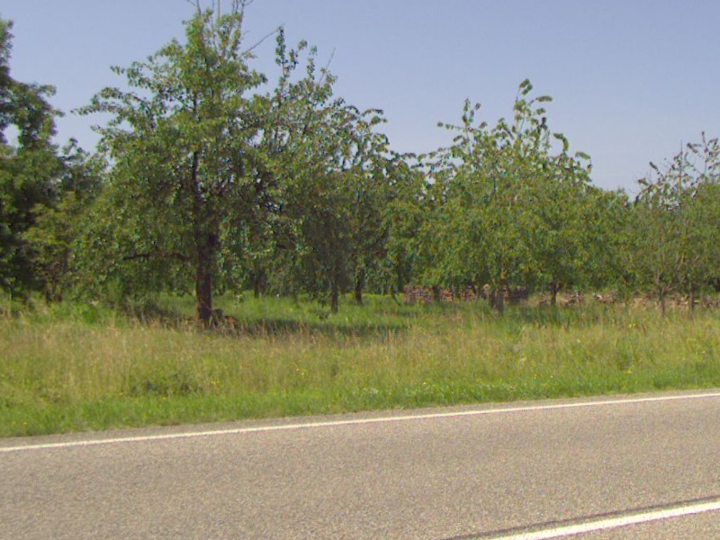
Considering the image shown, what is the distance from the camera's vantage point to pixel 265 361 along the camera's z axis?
475 inches

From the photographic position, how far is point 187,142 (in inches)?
715

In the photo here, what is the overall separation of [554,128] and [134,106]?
1308 cm

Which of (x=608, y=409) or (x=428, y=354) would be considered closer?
(x=608, y=409)

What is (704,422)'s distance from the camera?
8.83 meters

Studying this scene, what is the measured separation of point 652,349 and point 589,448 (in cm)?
876

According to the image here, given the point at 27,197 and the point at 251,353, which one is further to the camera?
the point at 27,197

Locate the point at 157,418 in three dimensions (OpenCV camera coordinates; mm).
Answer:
(-1994, 1413, 8807)

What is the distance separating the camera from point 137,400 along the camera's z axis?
9.35 m

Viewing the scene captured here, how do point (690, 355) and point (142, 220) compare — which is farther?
point (142, 220)

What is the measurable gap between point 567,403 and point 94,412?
17.0 ft

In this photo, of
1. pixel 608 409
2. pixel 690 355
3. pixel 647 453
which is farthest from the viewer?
pixel 690 355

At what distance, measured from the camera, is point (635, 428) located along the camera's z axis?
8.59 m

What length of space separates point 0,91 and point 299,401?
21.0 meters

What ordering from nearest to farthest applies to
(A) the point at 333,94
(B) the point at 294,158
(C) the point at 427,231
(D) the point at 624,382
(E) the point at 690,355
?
(D) the point at 624,382
(E) the point at 690,355
(B) the point at 294,158
(A) the point at 333,94
(C) the point at 427,231

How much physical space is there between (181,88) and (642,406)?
447 inches

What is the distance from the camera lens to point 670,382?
1227 centimetres

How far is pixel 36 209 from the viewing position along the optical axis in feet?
76.0

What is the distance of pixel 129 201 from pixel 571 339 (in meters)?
8.65

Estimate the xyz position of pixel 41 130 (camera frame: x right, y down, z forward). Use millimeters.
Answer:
(-9078, -3811, 25656)

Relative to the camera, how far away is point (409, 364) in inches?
509

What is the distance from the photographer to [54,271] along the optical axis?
2343 cm

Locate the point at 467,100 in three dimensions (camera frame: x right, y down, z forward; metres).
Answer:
(2.99, -4.51, 24.42)
